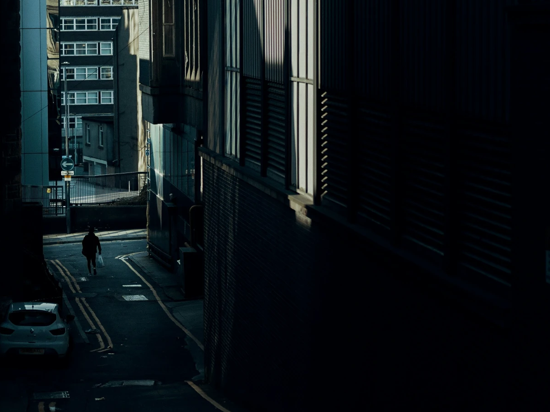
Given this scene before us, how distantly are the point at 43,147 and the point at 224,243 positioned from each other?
17.0 m

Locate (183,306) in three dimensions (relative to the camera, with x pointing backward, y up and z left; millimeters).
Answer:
(-36691, -3300, 3006)

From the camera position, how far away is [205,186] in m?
26.1

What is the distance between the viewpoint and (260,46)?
68.2 feet

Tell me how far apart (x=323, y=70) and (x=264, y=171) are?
439 cm

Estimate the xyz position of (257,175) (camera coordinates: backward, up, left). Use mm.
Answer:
(-20886, 577, 336)

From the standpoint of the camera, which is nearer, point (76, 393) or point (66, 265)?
point (76, 393)

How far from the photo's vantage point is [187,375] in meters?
27.3

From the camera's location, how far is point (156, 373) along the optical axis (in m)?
27.5

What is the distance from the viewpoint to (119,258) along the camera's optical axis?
48.5 metres

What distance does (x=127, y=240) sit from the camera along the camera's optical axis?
54.3 meters

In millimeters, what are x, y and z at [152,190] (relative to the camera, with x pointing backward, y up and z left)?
(-48535, 681, 5355)

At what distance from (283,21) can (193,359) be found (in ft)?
41.4

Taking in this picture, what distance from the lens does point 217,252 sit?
24.6 meters

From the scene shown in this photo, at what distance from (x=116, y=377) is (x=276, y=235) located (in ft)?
29.3

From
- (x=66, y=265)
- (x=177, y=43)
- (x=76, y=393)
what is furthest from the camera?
(x=66, y=265)

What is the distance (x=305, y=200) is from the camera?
17377 mm

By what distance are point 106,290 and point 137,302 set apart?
2.67m

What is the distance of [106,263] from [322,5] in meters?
31.8

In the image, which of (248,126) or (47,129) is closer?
(248,126)

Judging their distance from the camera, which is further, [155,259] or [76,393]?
[155,259]

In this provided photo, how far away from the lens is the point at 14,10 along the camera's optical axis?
3453 centimetres

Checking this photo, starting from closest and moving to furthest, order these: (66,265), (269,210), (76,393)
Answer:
(269,210) < (76,393) < (66,265)
